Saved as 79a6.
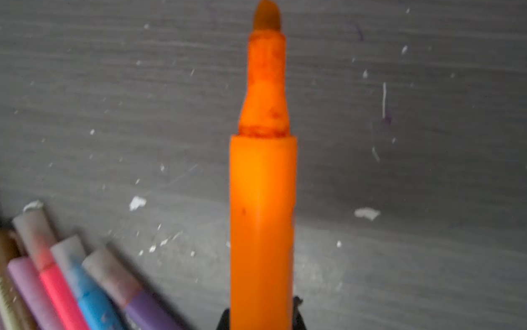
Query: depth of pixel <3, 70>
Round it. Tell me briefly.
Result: Pixel <3, 70> sits about 0.18 metres away.
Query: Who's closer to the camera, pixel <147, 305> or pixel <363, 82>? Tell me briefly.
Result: Going with pixel <363, 82>.
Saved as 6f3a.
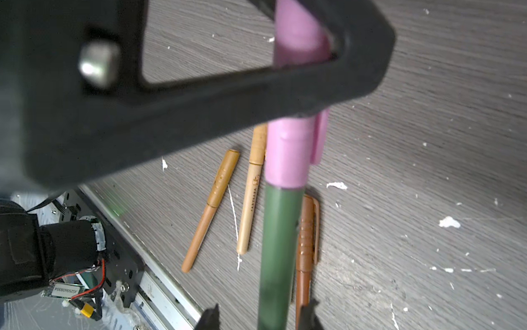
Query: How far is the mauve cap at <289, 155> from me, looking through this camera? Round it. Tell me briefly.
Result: Its depth is about 0.08 metres.
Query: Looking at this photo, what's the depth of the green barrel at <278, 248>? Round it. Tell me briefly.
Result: Close to 0.09 metres.
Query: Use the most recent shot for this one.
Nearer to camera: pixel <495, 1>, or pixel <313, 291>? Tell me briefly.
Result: The nearer one is pixel <495, 1>.
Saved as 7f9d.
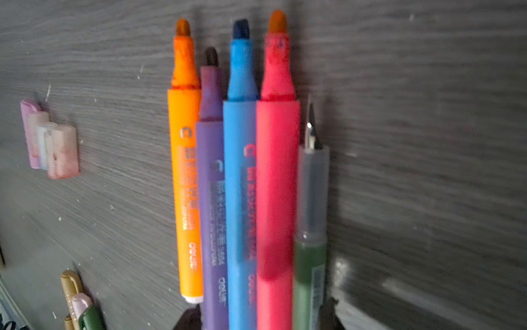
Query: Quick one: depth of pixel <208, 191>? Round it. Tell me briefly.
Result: Roughly 0.12 metres.
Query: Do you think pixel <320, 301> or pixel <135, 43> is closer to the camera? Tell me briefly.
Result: Pixel <320, 301> is nearer.
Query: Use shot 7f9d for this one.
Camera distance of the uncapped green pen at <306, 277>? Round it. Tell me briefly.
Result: Approximately 0.10 metres.
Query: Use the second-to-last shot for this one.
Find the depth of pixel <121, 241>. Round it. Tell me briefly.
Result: It's about 0.36 metres away.
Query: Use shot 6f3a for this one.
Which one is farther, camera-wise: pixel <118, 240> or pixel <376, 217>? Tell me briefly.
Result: My answer is pixel <118, 240>.
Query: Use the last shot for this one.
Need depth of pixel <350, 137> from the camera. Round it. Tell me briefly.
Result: Somewhere near 0.09 metres.
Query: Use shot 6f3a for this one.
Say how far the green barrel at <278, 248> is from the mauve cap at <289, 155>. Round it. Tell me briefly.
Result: I'd say 0.03 metres.
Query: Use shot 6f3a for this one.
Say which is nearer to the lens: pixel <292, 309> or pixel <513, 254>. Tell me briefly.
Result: Pixel <513, 254> is the nearer one.
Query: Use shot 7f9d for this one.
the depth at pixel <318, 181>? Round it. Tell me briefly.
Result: It's about 0.09 metres away.
